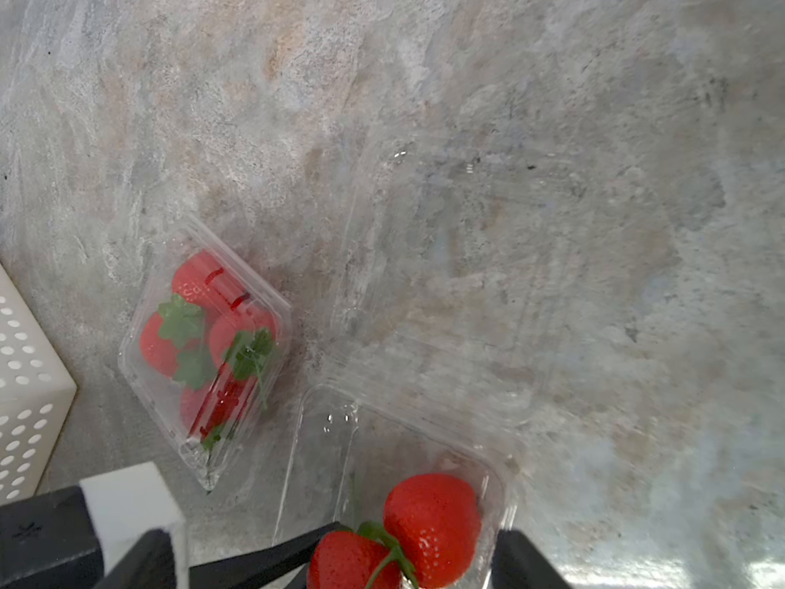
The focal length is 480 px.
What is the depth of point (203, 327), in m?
0.252
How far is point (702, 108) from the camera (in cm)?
17.2
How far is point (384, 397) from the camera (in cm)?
24.0
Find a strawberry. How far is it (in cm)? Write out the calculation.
Position in the image: (431, 515)
Opposite edges: (403, 547), (476, 501)
Size in pixels = √((476 − 403)² + (547 − 501)²) = 86 px
Physical size ≈ 3.5 cm
Distance from the camera = focal length × physical size ÷ size in pixels = 480 × 3.5 ÷ 86 = 19.5 cm
